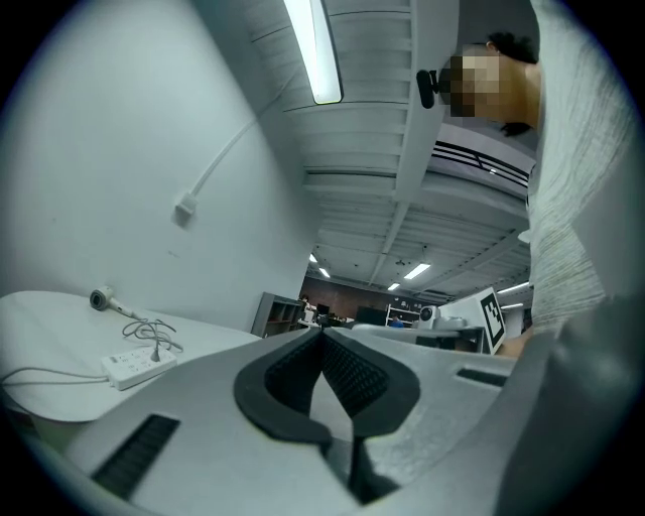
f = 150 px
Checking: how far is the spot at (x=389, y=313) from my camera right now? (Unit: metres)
4.61

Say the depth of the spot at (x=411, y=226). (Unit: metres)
2.36

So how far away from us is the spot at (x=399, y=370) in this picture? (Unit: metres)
0.05

